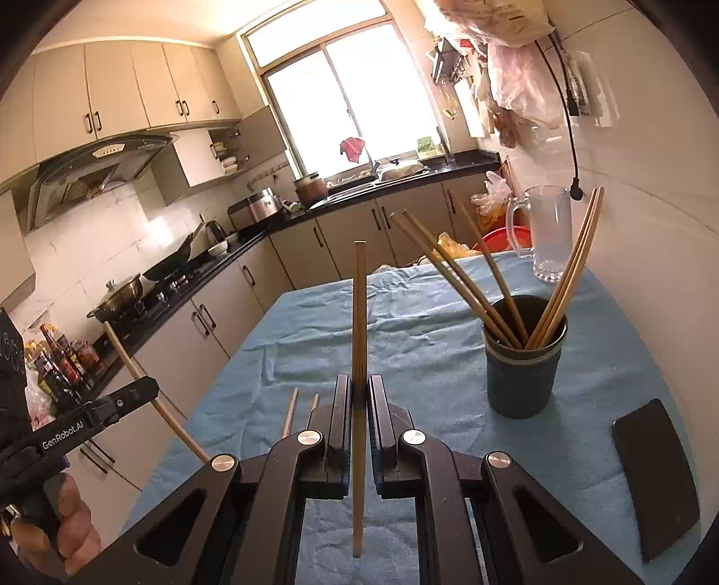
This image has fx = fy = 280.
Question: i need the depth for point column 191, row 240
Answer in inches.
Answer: 47.8 inches

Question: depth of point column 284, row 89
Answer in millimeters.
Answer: 1619 millimeters

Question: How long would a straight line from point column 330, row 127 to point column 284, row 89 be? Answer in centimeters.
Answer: 53.8 centimeters

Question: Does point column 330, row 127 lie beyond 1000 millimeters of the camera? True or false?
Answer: True

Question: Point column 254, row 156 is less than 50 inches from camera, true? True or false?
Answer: False

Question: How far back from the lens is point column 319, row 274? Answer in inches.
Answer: 69.1 inches

